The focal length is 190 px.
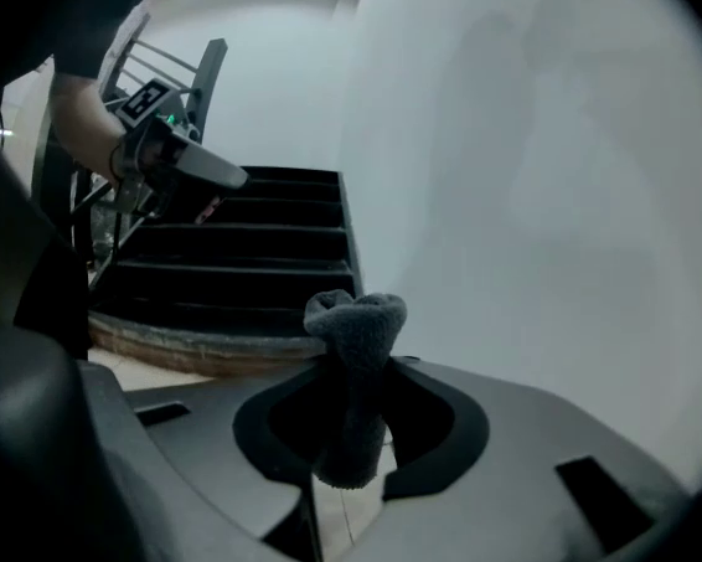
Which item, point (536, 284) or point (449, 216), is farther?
point (449, 216)

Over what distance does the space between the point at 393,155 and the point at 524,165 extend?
1.259ft

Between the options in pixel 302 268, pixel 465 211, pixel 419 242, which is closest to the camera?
pixel 465 211

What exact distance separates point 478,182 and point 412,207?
0.173 meters

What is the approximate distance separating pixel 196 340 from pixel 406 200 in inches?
26.66

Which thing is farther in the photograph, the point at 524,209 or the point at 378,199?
the point at 378,199

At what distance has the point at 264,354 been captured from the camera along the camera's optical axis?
20.06 inches

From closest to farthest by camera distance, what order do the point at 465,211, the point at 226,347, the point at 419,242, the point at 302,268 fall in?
the point at 465,211 < the point at 419,242 < the point at 226,347 < the point at 302,268

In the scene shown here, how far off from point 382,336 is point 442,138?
331 mm

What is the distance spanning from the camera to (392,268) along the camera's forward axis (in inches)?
18.06

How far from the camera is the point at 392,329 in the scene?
8.8cm

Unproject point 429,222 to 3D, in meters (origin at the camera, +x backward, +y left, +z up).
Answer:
(-0.293, -0.135, 0.099)

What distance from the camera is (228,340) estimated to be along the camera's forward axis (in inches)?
19.12

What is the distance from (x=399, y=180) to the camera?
15.69 inches

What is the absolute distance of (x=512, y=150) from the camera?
0.127 m

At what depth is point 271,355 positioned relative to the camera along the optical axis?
0.513 metres

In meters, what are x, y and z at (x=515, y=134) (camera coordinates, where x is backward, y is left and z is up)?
(-0.118, -0.172, 0.150)

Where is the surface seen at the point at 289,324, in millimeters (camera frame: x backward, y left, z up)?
(-625, 210, -150)

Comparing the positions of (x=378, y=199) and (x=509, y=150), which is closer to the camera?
(x=509, y=150)

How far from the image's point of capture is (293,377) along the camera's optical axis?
7.4 centimetres

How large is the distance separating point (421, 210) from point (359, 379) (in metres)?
0.318

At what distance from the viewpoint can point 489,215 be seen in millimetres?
173

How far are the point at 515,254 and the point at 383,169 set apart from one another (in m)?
0.472
